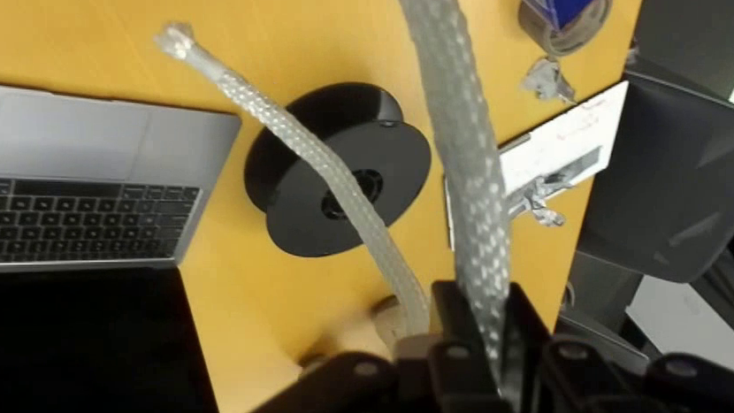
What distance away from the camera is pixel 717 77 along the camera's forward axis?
329.7 centimetres

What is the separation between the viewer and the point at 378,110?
0.68m

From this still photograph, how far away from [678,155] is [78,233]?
864 mm

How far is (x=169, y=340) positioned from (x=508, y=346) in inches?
23.03

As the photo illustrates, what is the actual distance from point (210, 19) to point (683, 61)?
2.98m

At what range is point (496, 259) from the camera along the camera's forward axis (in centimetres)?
15.3

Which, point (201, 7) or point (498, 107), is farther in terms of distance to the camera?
point (498, 107)

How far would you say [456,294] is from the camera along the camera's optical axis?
157 millimetres

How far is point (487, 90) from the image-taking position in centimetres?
79.9

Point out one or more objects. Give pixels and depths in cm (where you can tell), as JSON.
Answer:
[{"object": "white rope", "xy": [448, 81]}, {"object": "laptop", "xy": [26, 338], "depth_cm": 60.0}]

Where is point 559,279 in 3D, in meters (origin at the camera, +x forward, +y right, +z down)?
(1.368, 0.405, 0.156)

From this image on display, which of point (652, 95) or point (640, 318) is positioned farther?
point (640, 318)

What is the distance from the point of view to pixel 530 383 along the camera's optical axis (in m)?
0.14

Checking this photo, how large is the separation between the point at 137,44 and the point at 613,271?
4531 millimetres

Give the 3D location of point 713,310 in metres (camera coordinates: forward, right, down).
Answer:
(4.474, 2.387, 0.723)

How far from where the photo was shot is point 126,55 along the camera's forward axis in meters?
0.54

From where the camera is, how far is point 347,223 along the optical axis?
2.410 feet

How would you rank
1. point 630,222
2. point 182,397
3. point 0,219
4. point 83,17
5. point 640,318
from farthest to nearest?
point 640,318, point 630,222, point 182,397, point 0,219, point 83,17
